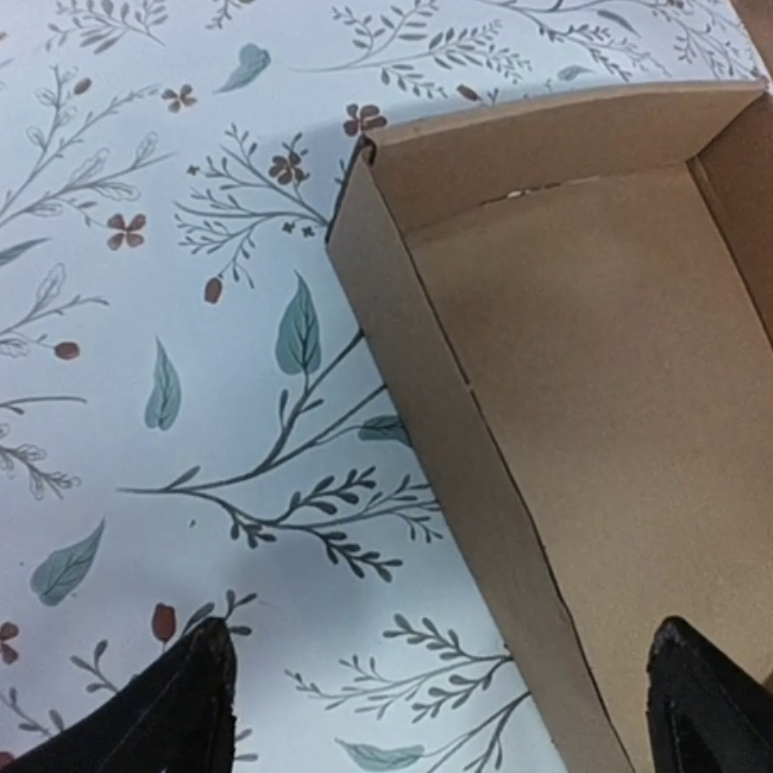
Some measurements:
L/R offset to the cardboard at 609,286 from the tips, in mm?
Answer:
right: 64 mm
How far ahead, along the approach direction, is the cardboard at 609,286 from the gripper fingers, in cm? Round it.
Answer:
15 cm
